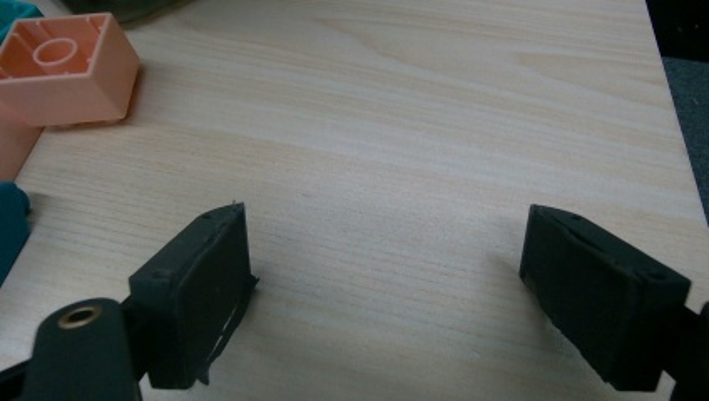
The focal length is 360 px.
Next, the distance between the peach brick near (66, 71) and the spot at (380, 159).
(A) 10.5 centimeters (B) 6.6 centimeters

A

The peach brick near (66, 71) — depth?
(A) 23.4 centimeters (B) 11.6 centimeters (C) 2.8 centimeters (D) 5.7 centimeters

B

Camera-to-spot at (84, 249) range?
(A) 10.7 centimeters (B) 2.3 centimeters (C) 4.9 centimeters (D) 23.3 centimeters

A

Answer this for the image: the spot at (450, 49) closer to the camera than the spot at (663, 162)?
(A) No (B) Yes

A

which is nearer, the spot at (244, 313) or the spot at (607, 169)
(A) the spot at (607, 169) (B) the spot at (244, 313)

B

